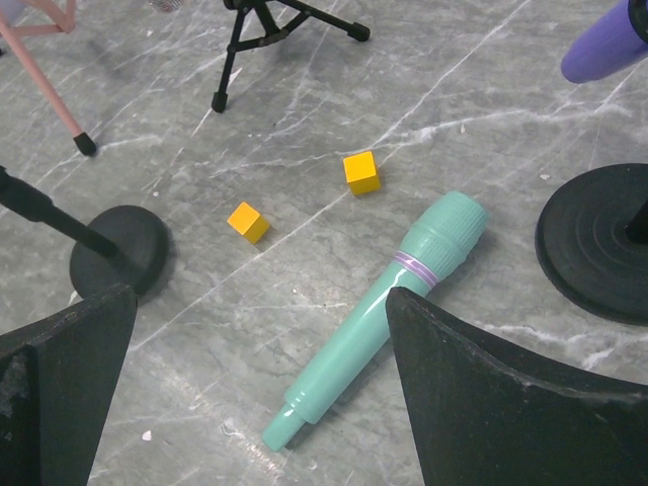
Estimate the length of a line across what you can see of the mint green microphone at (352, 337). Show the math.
True size: about 23.2 cm
Opposite edges: (262, 437), (475, 202)
Size in pixels = sqrt((475 - 262)^2 + (437 - 202)^2) = 317 px
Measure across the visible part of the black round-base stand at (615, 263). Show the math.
True size: about 11.1 cm
Opposite edges: (615, 165), (615, 320)
Size in pixels = 320 - 165 = 155 px
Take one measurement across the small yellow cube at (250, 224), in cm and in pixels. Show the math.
True size: about 3.3 cm
Opposite edges: (235, 210), (262, 234)
Size in pixels = sqrt((262 - 235)^2 + (234 - 210)^2) = 36 px
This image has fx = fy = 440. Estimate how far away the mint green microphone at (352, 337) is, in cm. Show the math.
Distance from the camera = focal length * true size / size in pixels = 440 * 23.2 / 317 = 32.2 cm
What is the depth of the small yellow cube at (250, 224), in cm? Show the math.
Distance from the camera = focal length * true size / size in pixels = 440 * 3.3 / 36 = 40.3 cm
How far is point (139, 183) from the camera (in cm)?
49.8
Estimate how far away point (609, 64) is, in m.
0.242
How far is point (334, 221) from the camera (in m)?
0.393
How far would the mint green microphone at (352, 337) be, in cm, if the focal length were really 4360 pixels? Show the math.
Distance from the camera = focal length * true size / size in pixels = 4360 * 23.2 / 317 = 319.1 cm
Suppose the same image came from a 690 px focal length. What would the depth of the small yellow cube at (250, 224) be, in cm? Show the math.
Distance from the camera = focal length * true size / size in pixels = 690 * 3.3 / 36 = 63.2 cm
